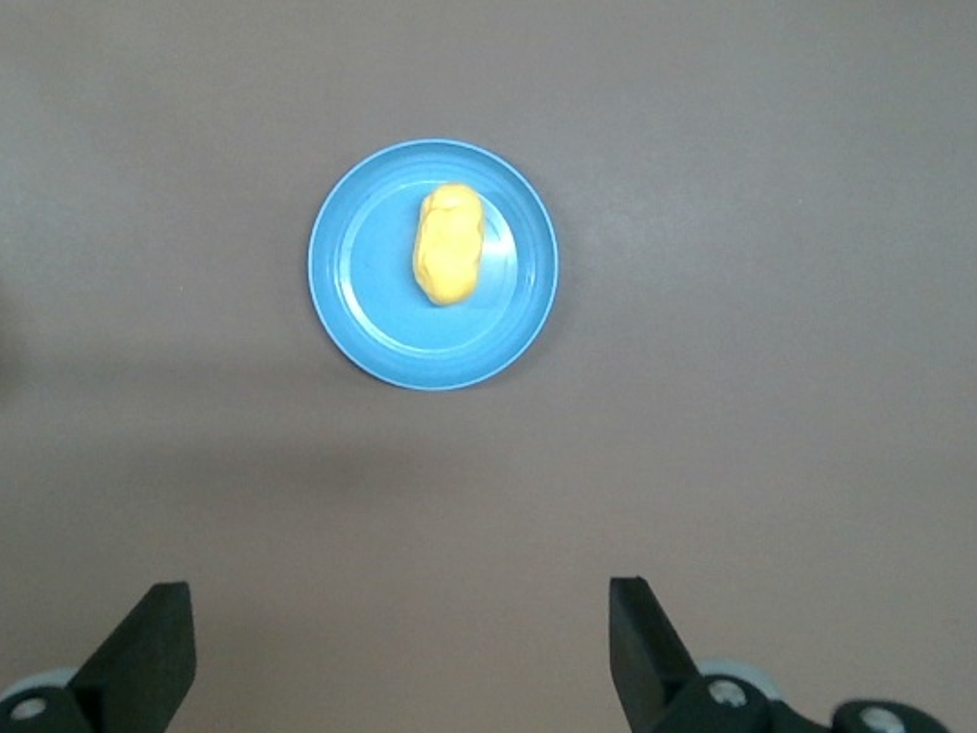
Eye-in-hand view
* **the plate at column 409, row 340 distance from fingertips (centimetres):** 42.4
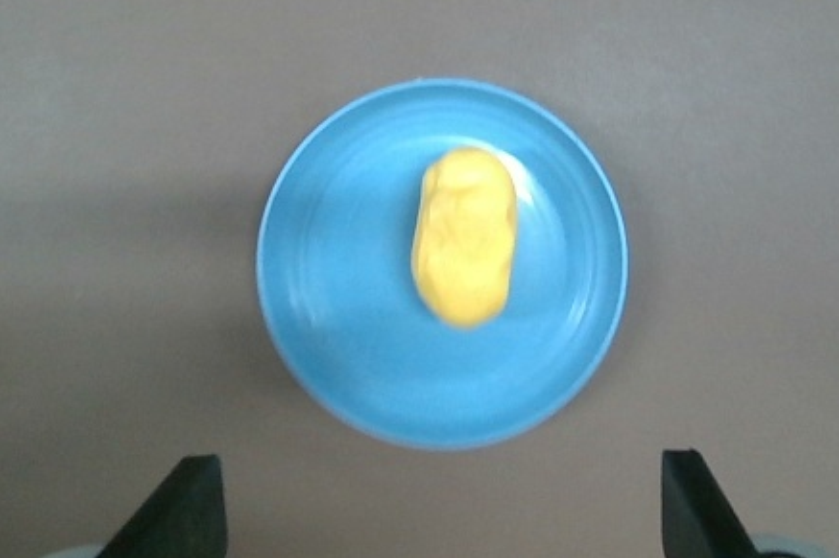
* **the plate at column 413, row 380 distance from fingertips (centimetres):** 26.2
